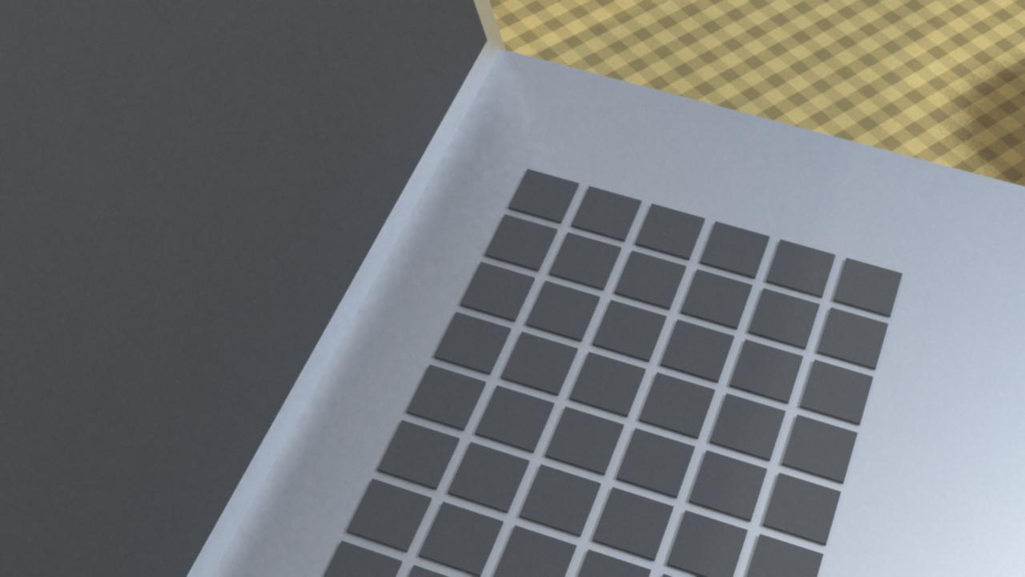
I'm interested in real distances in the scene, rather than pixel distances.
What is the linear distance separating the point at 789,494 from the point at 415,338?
0.107 m

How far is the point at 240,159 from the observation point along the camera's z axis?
0.387 metres

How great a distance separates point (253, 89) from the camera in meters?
0.389

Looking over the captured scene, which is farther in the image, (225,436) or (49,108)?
(225,436)

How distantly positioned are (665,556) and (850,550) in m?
0.045

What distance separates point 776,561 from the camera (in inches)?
15.51

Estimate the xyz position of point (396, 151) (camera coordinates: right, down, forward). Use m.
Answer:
(-0.032, -0.038, 0.453)

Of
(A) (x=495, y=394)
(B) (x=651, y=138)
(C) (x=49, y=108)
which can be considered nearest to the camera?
(C) (x=49, y=108)

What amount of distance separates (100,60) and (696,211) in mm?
191

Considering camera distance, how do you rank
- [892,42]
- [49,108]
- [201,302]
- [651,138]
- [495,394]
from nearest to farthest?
1. [49,108]
2. [201,302]
3. [495,394]
4. [651,138]
5. [892,42]

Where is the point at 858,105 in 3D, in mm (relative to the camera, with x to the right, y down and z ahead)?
(109, -58, 513)

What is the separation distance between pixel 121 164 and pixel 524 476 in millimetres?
130

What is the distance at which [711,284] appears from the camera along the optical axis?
0.449 m

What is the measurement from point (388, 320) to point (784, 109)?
0.501 ft

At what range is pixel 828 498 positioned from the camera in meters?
0.406

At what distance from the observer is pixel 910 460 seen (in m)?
0.414

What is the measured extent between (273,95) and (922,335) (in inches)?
7.27

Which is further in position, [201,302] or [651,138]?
[651,138]

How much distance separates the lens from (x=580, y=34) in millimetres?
532

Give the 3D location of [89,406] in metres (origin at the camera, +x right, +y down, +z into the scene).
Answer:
(-0.090, 0.025, 0.344)

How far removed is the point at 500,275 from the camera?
0.450m

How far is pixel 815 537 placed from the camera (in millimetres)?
398
